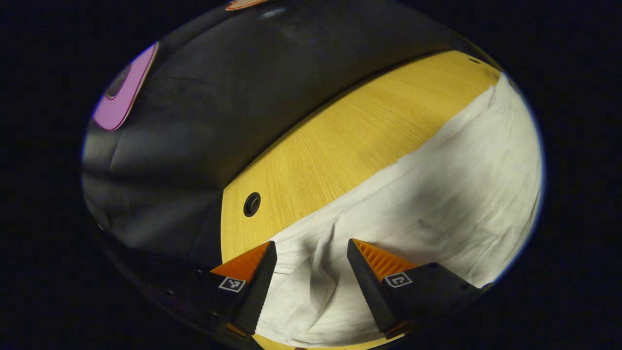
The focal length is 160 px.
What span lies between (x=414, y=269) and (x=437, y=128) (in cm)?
15.2

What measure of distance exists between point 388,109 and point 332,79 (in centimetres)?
12.0

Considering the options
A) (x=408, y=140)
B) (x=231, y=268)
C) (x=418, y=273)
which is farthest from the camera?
(x=408, y=140)

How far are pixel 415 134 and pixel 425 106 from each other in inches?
2.22

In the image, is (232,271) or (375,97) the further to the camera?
(375,97)

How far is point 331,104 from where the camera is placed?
0.25 m

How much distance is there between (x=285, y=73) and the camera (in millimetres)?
188

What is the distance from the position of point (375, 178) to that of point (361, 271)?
9.6 cm

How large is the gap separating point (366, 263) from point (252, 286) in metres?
0.07

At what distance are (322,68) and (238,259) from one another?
0.29 meters

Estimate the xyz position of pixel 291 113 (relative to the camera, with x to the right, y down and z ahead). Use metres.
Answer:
(-0.036, -0.135, 0.264)

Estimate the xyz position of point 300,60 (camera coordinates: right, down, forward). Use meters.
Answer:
(-0.016, -0.200, 0.170)

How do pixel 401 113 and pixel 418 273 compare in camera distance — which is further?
pixel 401 113

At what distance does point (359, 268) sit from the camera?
0.299ft

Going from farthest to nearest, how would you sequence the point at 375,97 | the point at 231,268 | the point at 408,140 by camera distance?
the point at 375,97 > the point at 408,140 > the point at 231,268

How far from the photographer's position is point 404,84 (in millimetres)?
165

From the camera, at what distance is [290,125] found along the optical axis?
0.28 metres

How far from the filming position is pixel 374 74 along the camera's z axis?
0.21 m

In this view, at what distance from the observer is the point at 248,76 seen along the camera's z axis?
17.6 cm

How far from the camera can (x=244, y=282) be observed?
0.198 ft

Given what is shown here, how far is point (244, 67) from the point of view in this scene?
0.16m

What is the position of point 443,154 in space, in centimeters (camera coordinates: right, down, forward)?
(12.0, -2.4, 10.1)
